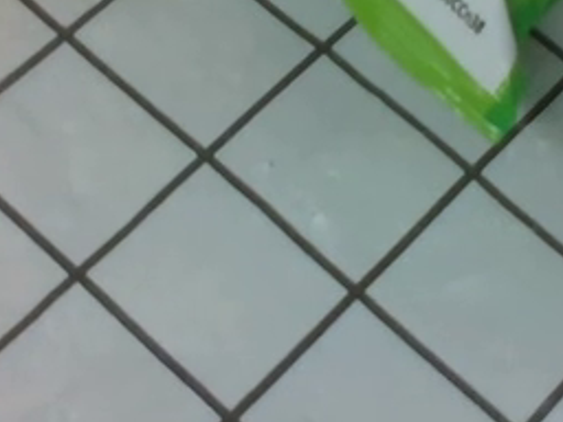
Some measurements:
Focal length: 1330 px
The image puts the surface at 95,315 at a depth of 0.287 meters.
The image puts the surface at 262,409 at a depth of 0.278 meters.
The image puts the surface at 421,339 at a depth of 0.283 meters.
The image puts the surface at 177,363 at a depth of 0.282 meters.
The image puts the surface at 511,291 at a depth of 0.286 meters.
